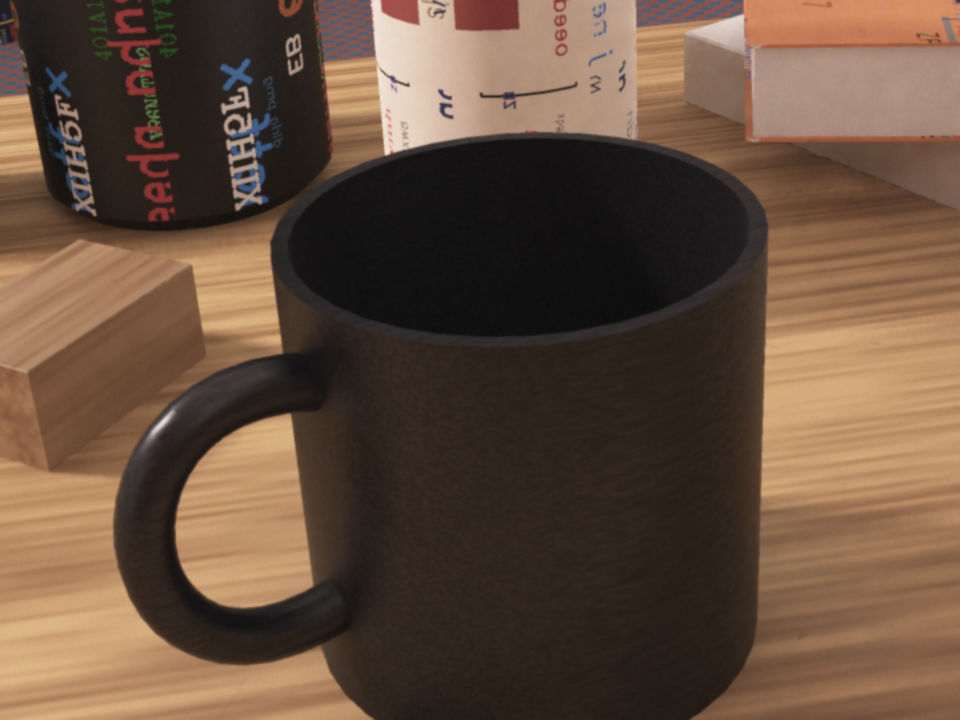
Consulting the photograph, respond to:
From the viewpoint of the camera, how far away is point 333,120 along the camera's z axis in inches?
22.32

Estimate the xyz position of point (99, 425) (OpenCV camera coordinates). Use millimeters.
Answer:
(-89, 15, 399)

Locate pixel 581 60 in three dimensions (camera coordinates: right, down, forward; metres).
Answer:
(0.024, -0.072, 0.408)

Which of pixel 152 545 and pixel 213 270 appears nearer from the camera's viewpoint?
pixel 152 545

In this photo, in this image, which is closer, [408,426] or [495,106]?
[408,426]

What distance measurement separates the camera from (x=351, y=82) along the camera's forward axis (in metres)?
0.598

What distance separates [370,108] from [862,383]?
0.766ft

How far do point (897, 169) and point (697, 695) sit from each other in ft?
0.775

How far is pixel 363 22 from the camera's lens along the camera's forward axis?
126.75 inches

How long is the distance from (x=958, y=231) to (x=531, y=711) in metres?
0.235

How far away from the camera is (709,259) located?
31.5 cm

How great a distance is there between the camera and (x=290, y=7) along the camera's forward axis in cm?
48.2

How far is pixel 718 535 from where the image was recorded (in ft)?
0.950

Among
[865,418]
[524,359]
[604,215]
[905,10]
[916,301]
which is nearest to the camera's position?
[524,359]

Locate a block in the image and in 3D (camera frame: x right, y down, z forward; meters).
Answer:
(89, 345), at (-0.089, -0.003, 0.390)

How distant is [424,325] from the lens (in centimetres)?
34.1

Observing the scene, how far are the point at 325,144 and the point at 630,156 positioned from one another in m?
0.211

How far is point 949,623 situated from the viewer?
1.057 ft
